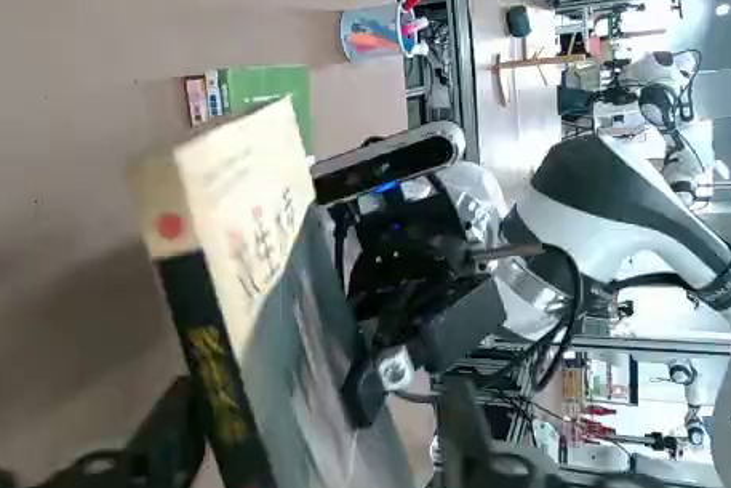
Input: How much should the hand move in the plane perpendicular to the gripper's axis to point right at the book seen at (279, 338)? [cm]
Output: Left 1.2 centimetres, up 1.5 centimetres.
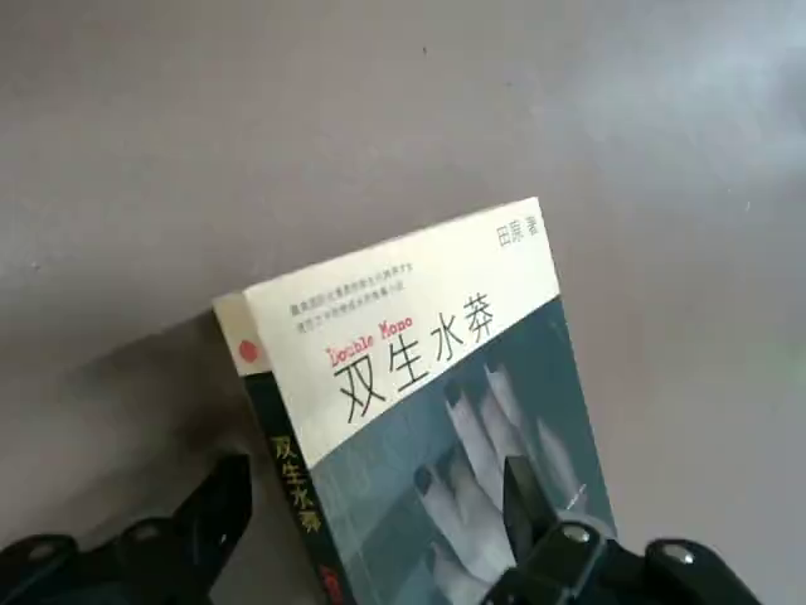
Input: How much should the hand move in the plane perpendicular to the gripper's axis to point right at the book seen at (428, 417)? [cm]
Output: Right 1.6 centimetres, up 1.2 centimetres.
